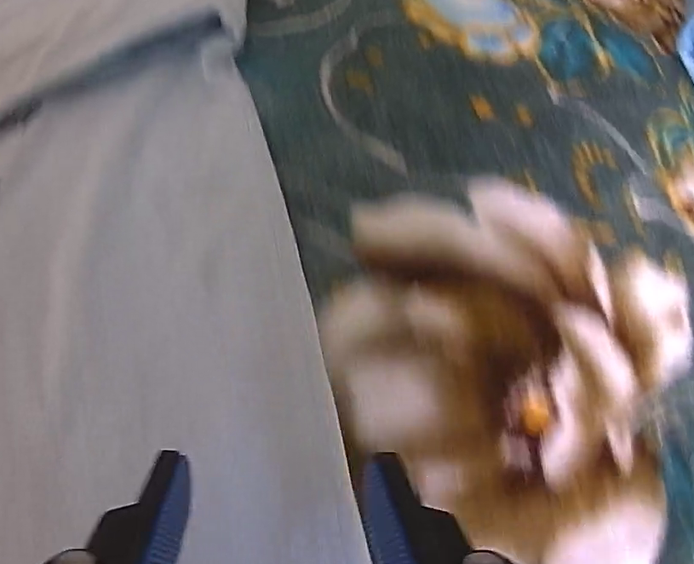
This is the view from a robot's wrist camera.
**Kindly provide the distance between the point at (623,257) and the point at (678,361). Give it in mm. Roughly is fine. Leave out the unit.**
47

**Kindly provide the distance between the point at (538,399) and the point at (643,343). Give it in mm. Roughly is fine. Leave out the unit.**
52

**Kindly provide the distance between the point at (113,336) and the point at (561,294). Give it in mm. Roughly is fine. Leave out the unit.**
164

